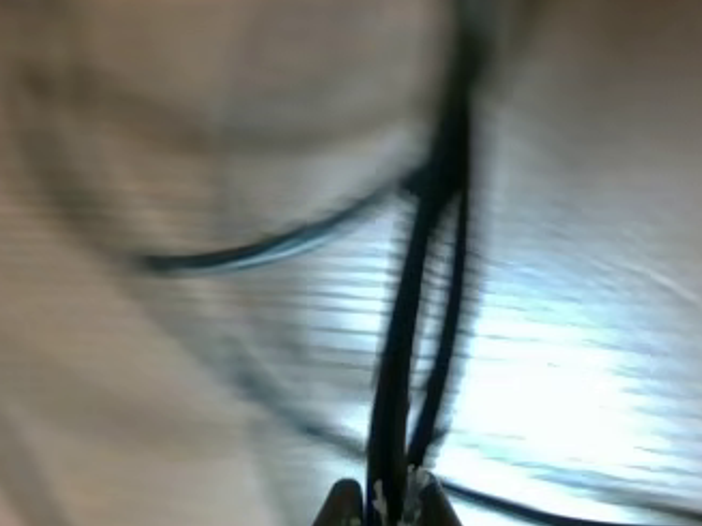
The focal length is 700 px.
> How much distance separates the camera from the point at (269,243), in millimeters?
169 mm
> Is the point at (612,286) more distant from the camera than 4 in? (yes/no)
yes
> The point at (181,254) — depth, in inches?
7.0 in
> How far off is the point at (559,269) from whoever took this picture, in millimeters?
149 mm
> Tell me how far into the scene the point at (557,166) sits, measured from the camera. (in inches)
5.6 in
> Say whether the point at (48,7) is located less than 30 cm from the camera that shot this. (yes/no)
yes
